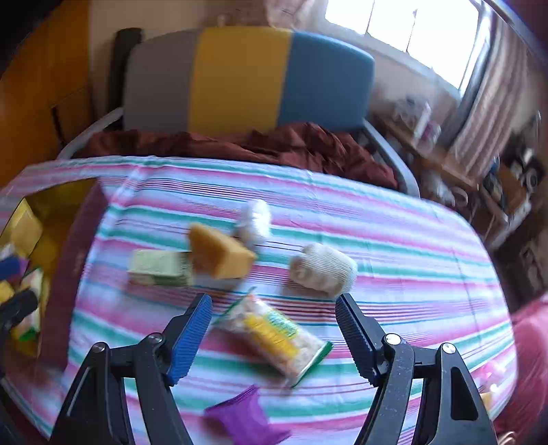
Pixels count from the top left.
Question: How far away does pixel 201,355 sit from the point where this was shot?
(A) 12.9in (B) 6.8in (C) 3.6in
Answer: B

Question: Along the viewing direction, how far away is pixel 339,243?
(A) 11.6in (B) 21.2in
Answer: A

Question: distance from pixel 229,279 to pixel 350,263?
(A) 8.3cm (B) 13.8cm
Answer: B

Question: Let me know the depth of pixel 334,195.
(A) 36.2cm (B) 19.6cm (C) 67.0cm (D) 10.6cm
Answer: A

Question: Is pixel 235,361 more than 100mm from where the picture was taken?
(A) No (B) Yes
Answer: B

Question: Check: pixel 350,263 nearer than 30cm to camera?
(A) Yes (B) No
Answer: A

